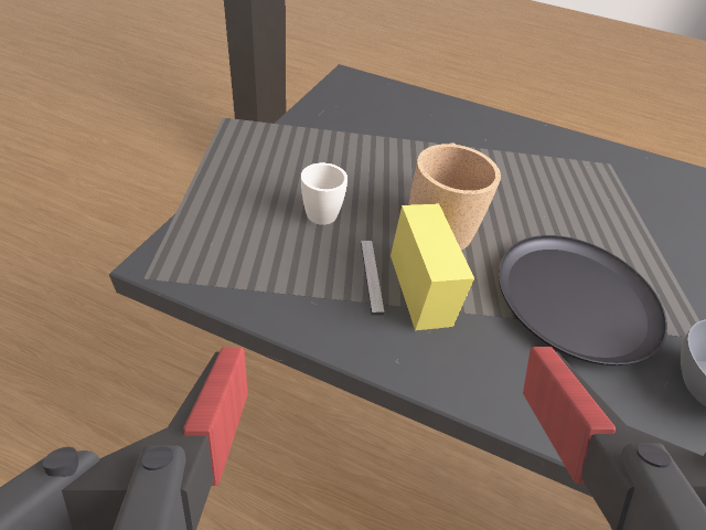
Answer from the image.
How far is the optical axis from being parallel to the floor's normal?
43 deg
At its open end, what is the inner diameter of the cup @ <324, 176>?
4 centimeters
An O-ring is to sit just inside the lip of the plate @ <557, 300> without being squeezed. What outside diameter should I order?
15 centimeters
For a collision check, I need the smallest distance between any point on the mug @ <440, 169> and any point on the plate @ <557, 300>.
4 centimeters
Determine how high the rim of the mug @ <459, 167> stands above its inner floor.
8 centimeters
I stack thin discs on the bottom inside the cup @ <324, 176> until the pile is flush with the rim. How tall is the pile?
4 centimeters
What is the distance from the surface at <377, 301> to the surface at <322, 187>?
15 centimeters
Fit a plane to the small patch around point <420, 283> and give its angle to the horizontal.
90 deg
